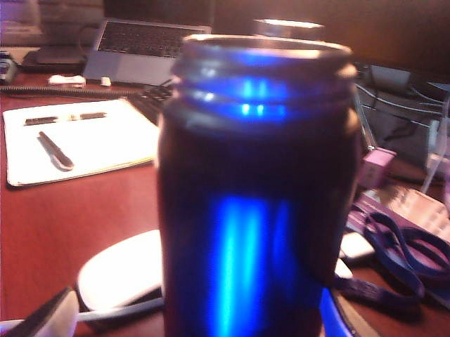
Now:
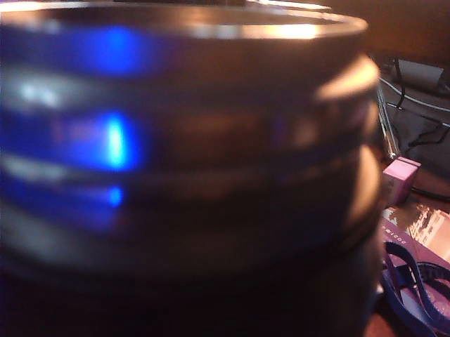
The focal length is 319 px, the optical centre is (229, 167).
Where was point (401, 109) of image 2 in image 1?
[375, 110]
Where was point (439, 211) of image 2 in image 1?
[413, 190]
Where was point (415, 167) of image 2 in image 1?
[391, 155]
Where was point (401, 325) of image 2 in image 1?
[389, 274]
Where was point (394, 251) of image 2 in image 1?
[379, 219]
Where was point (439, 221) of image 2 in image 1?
[413, 198]
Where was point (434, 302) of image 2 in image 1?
[414, 256]
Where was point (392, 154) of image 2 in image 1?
[371, 147]
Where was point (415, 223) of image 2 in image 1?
[394, 200]
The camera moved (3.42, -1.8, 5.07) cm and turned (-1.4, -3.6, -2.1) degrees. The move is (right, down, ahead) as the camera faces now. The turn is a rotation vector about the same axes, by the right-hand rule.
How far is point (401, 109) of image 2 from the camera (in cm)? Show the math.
In image 1: (375, 110)
Lens distortion: small
With the camera's turn undone = (375, 110) rotated by (1.4, 3.6, 2.1) degrees = (403, 106)
Shift in y = 106 - 109 = -3 px, too small to triangulate
Depth by eye ~ 71.3 cm
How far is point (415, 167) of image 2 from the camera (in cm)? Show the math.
In image 1: (391, 155)
Lens distortion: small
With the camera's turn undone = (391, 155) rotated by (1.4, 3.6, 2.1) degrees = (418, 153)
Shift in y = 153 - 167 = -14 px
Pixels from centre = 153 - 167 = -14 px
Depth = (focal length * move down - pixels from centre * move ahead) / shift = (319 * (-1.8) - (-14) * 5.07) / (-14) = (-574.2 - (-70.98)) / (-14) = -503.22 / (-14) = 35.9 cm
